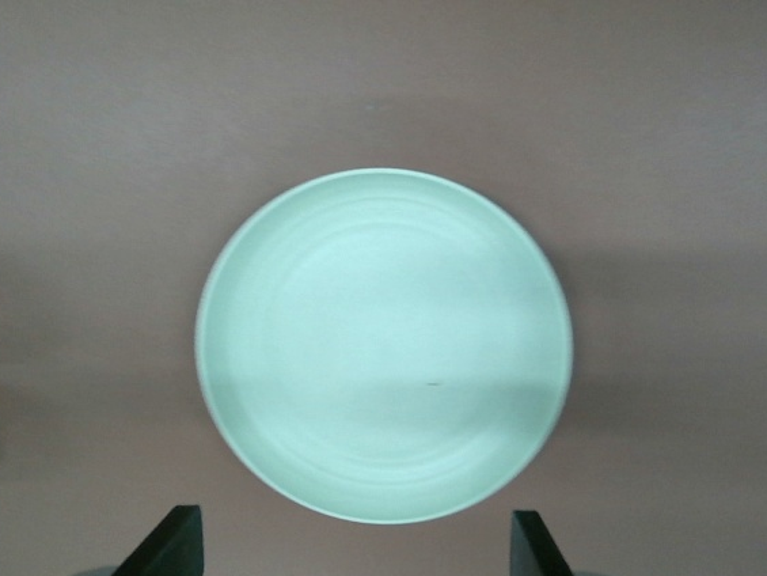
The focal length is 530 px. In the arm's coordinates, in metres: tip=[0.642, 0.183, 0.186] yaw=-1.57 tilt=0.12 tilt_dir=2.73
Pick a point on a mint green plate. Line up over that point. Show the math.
Mint green plate: at (384, 349)
Going straight down, the gripper lands at: (389, 357)
Error right in the picture ≈ -0.003 m
Error up in the picture ≈ 0.005 m
Picture right, in the arm's axes = (cos(yaw), sin(yaw)) = (cos(-1.57), sin(-1.57)) = (0.001, -1.000)
Picture up, in the arm's axes = (-sin(yaw), cos(yaw)) = (1.000, 0.001)
Move = error right * picture right + error up * picture up = -0.003 * (0.001, -1.000) + 0.005 * (1.000, 0.001) = (0.005, 0.003) m
Goal = tip + move = (0.642, 0.183) + (0.005, 0.003) = (0.647, 0.186) m
Distance to move = sqrt(0.005^2 + 0.003^2) = 0.006 m
Already lined up (within 0.02 m)? 0.006 < 0.02, so yes
